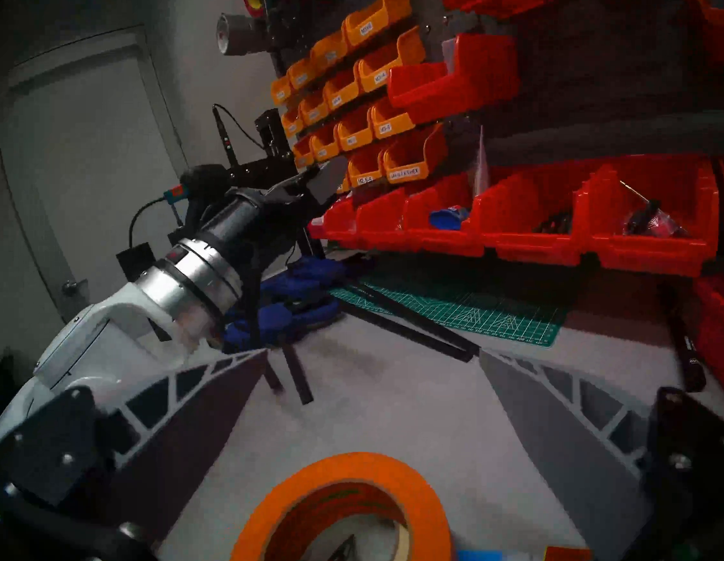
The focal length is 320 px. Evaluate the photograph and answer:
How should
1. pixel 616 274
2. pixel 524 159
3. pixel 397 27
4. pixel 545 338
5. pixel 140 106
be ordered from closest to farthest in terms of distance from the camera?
pixel 545 338 → pixel 616 274 → pixel 524 159 → pixel 397 27 → pixel 140 106

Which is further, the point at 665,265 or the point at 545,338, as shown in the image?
the point at 545,338

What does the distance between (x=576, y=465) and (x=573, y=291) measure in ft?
1.264

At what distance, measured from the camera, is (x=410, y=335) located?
39.0 centimetres

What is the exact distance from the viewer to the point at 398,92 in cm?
35.2

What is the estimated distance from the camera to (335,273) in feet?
1.972

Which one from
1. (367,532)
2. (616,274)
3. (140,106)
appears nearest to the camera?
(367,532)

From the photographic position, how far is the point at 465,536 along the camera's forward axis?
17.4 cm

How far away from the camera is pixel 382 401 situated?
1.013 feet

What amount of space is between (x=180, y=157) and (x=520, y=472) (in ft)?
7.953

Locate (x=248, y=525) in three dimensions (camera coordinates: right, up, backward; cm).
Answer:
(-6.4, -13.7, -15.8)

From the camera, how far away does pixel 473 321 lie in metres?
0.384

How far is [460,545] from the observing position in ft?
0.556

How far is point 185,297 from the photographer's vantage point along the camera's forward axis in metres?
0.247

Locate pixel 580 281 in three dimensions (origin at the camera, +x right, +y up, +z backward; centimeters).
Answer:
(29.4, -0.2, -39.0)

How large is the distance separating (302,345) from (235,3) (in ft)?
4.163

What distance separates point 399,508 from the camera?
0.155 m

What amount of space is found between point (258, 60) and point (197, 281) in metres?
1.103

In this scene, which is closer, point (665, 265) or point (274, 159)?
point (665, 265)

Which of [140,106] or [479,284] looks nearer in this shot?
[479,284]

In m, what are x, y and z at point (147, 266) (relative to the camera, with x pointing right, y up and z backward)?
(-0.419, 0.026, -0.581)

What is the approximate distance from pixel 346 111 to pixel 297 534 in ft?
2.201

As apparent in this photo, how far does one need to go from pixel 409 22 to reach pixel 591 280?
0.479 m
